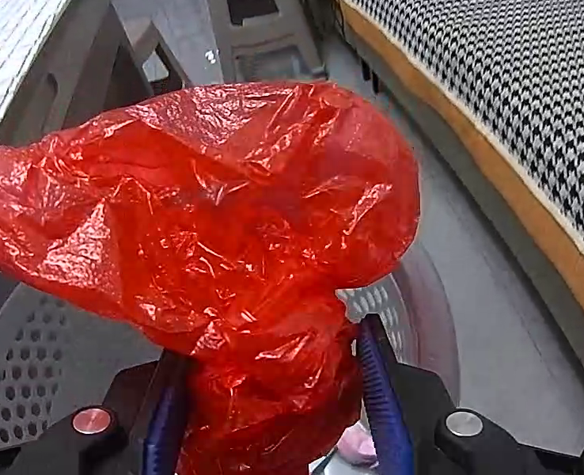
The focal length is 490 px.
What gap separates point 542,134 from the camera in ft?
1.946

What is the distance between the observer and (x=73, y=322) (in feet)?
0.984

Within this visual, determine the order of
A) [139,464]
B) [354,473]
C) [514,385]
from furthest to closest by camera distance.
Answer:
1. [514,385]
2. [354,473]
3. [139,464]

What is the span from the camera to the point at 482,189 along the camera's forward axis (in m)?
0.870

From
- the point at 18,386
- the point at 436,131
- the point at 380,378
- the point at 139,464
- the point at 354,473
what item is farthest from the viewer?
the point at 436,131

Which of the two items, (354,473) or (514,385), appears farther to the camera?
(514,385)

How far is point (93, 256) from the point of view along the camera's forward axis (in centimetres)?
9.4

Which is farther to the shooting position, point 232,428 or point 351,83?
point 351,83

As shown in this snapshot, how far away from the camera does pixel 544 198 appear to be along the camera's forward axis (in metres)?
0.590

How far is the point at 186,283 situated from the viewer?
96 mm

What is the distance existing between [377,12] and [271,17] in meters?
0.624

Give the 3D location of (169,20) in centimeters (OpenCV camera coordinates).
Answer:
(-64.9, -115.6, 235.5)

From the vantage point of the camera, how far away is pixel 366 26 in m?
1.069

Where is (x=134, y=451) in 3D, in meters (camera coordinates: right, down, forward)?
(-0.025, 0.035, 0.071)

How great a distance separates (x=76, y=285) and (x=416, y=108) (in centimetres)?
107.7

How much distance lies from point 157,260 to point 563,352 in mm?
898

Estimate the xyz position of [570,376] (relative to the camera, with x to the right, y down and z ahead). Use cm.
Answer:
(50.3, 25.5, 75.2)

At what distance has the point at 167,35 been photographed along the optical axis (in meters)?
2.208

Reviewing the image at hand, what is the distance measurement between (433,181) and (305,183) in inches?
44.59

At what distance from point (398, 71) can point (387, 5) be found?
152mm

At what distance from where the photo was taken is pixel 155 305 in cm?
9.3

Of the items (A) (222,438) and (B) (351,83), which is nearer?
(A) (222,438)

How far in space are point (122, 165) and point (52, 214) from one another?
0.063ft
